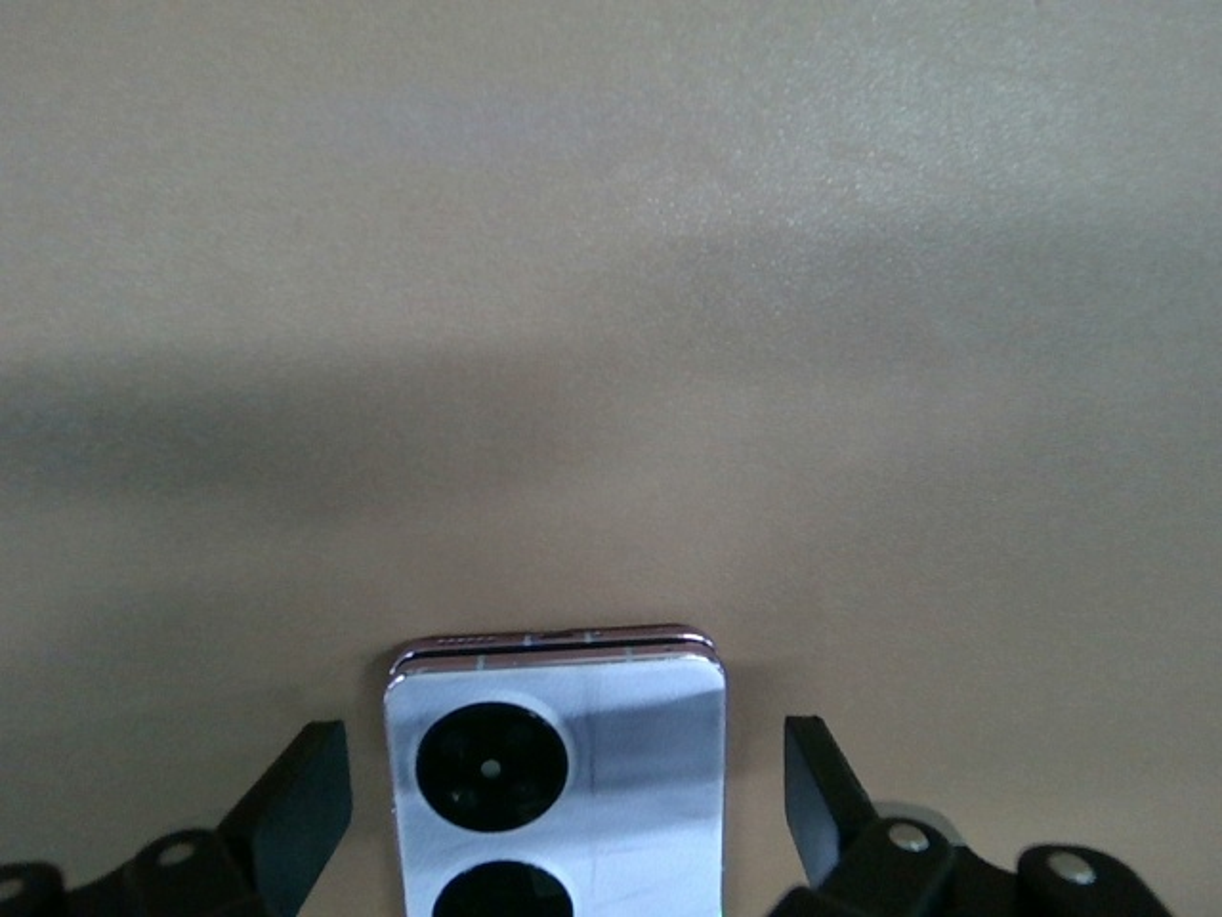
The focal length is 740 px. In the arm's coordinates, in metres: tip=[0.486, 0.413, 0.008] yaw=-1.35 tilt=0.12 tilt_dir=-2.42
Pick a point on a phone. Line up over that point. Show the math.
Phone: at (558, 759)
Where the gripper would land: (567, 730)
Gap right in the picture: about -0.002 m
Gap up in the picture: about -0.002 m
Picture right, in the arm's axes = (cos(yaw), sin(yaw)) = (cos(-1.35), sin(-1.35)) = (0.219, -0.976)
Picture up, in the arm's axes = (-sin(yaw), cos(yaw)) = (0.976, 0.219)
Move = gap right * picture right + gap up * picture up = -0.002 * (0.219, -0.976) + (-0.002) * (0.976, 0.219) = (-0.002, 0.002) m
Goal = tip + move = (0.486, 0.413) + (-0.002, 0.002) = (0.484, 0.415) m
Length of the move = sqrt((-0.002)^2 + 0.002^2) = 0.003 m
Lined up already (within 0.02 m)? 0.003 < 0.02, so yes
